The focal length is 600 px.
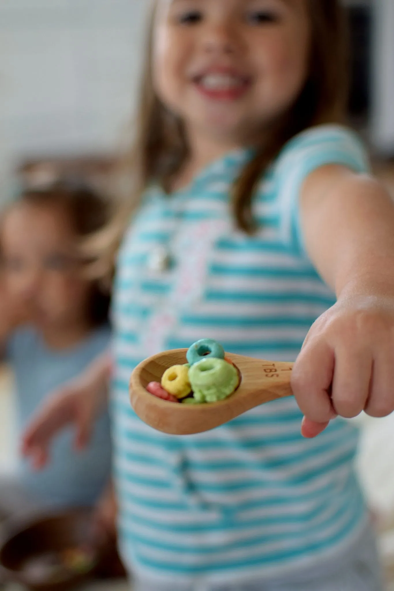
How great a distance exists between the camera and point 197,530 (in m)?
0.47

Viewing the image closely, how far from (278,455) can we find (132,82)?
1680 millimetres

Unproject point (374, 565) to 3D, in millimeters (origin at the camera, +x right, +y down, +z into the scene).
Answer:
(144, 219, 484)

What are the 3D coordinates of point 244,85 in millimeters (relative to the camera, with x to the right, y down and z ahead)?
(37, -166, 473)

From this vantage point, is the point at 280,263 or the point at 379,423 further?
the point at 379,423

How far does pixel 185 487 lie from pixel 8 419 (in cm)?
73

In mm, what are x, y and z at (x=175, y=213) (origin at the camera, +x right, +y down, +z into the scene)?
(-19, -71, 520)

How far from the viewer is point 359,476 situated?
0.74 metres

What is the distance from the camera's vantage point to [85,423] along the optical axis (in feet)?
2.03

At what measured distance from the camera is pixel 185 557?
48cm

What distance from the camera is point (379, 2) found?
5.68 feet

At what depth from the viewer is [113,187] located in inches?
34.4

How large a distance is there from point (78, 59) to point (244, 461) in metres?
1.72

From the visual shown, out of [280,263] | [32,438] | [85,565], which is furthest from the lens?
[85,565]

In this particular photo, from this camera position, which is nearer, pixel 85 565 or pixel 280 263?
pixel 280 263

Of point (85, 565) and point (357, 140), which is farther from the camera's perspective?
point (85, 565)

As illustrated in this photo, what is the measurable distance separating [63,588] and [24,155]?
58.1 inches

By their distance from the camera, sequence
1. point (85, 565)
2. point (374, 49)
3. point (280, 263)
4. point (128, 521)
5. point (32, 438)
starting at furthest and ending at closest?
point (374, 49), point (85, 565), point (32, 438), point (128, 521), point (280, 263)

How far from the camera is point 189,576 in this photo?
0.48 metres

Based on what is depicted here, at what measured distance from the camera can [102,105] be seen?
75.8 inches

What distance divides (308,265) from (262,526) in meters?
0.20

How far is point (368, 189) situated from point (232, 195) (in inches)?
6.9

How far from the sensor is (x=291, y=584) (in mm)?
456
